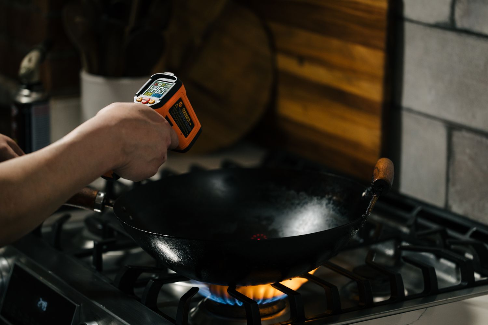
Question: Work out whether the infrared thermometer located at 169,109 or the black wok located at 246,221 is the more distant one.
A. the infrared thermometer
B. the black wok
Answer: B

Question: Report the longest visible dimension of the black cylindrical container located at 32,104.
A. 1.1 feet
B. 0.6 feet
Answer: B

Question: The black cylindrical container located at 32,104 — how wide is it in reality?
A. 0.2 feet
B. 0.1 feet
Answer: A

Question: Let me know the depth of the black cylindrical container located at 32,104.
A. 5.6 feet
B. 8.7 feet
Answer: A

